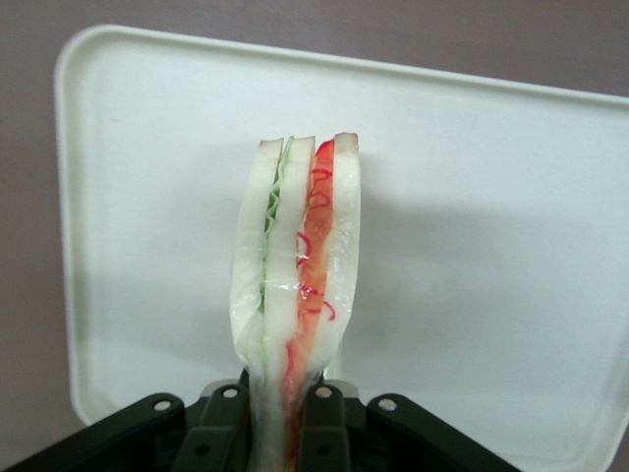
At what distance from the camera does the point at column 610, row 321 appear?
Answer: approx. 24.8 centimetres
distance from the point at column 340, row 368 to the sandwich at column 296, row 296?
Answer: approx. 14.3 centimetres
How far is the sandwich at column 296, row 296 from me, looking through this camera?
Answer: approx. 13.7 centimetres
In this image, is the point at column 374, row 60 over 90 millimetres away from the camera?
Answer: yes
